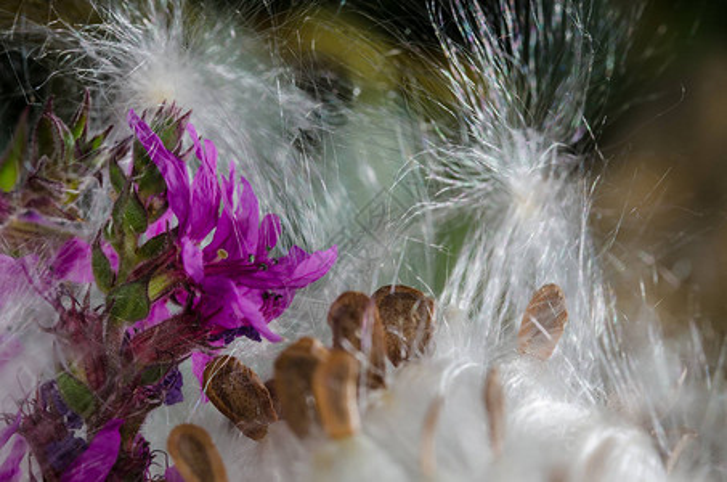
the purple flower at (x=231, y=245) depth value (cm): 10.1
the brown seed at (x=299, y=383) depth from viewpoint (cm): 9.1
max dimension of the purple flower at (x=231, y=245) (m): 0.019
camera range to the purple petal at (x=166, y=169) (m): 0.098
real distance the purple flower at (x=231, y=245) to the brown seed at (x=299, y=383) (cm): 1.4
